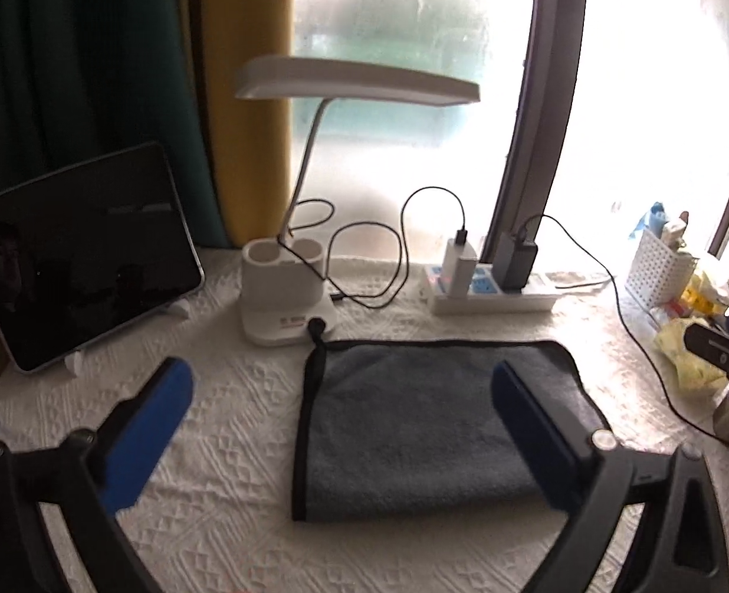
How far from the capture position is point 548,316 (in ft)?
1.50

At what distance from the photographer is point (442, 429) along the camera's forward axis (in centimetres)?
30.2

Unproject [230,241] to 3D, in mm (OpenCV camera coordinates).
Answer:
(-171, -70, 439)

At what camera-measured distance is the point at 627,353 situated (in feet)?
1.32

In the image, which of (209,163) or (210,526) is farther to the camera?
(209,163)

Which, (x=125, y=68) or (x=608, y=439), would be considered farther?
(x=125, y=68)

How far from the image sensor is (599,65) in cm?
42.7

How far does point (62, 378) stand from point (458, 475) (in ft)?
1.25

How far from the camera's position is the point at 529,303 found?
452 millimetres

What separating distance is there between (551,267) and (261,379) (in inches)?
19.58

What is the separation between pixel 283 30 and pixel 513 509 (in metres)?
0.50

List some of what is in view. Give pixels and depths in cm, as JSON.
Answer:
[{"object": "white textured tablecloth", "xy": [236, 530], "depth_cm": 21.1}, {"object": "white desk lamp", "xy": [283, 294], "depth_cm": 38.3}]

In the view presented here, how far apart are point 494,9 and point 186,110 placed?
0.47 meters

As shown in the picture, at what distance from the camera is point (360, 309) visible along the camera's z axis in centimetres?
42.9

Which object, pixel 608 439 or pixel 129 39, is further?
pixel 129 39

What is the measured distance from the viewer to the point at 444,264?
437 mm

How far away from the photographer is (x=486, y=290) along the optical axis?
1.458 ft

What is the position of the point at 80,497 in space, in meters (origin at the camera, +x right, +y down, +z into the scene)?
(-0.054, 0.041, 0.046)
